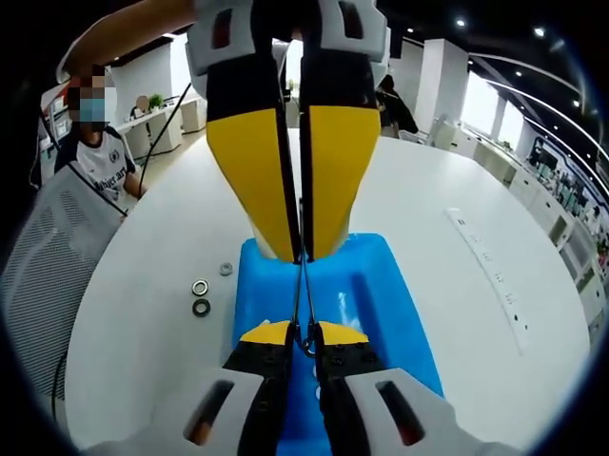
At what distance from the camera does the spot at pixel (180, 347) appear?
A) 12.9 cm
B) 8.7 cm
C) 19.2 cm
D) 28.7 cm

A) 12.9 cm

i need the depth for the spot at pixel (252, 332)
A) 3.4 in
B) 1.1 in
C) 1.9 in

A) 3.4 in

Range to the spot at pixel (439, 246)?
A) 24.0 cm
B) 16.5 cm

A) 24.0 cm

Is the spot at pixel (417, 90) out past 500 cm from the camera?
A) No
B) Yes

A) No

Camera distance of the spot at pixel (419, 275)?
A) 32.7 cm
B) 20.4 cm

B) 20.4 cm

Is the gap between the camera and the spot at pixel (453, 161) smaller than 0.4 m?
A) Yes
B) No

B) No

